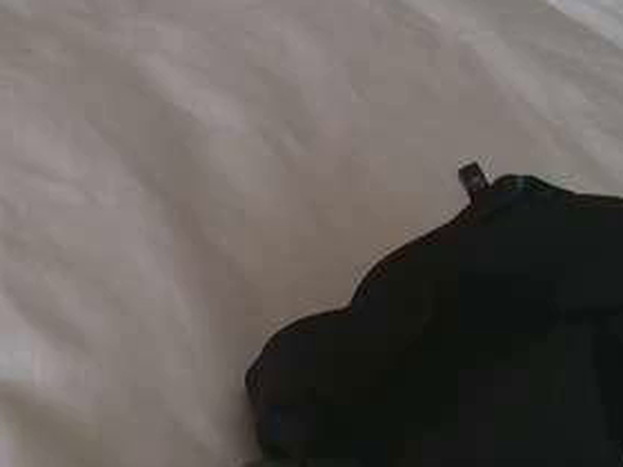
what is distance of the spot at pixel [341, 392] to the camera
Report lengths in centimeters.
Its depth is about 22.0 centimeters.
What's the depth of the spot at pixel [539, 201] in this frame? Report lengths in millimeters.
Depth: 286 millimeters.
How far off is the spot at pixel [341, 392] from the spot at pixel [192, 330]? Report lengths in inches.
About 2.3 inches, straight-line.
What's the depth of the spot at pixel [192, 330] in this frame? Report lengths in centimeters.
Its depth is about 25.7 centimeters.
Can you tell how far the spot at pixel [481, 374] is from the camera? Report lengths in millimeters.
244 millimeters.
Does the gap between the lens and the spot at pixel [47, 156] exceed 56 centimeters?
no
